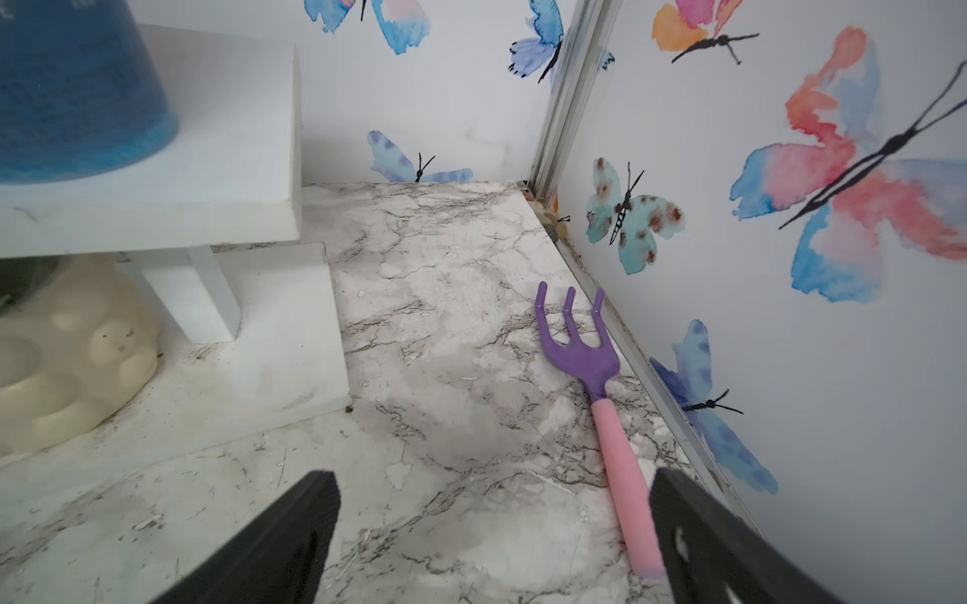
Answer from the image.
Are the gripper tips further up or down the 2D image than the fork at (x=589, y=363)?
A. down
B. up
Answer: A.
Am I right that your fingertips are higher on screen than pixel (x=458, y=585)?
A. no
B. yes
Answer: B.
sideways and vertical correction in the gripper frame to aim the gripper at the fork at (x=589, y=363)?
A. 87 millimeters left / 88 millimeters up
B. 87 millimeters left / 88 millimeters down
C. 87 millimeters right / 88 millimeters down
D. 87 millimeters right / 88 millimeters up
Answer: C.
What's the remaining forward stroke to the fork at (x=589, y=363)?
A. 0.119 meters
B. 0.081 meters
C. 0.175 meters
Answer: C.
